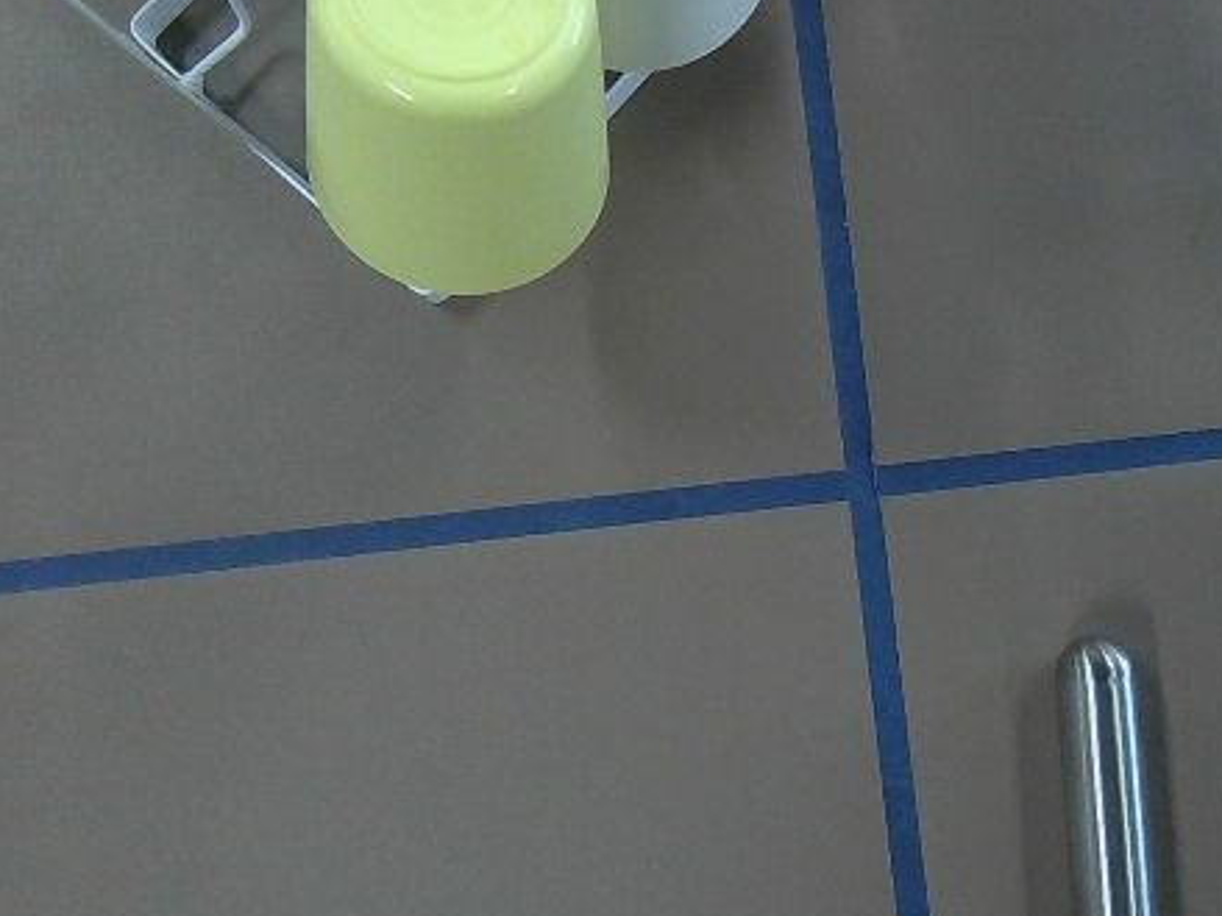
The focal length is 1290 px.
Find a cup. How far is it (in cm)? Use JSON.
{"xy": [455, 115], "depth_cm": 26.1}
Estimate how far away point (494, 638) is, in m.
0.403
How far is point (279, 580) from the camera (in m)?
0.405
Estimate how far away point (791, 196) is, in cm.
41.7
